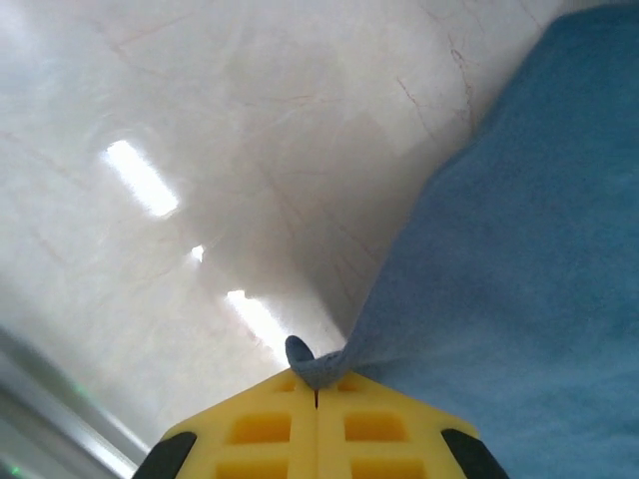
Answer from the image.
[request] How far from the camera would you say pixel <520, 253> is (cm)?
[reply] 11.1
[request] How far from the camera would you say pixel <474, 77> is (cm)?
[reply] 9.8
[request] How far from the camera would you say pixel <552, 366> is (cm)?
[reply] 12.1
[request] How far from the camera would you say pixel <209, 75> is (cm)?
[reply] 9.4
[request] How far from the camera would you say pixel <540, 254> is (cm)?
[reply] 11.2
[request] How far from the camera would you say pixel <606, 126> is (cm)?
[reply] 10.0
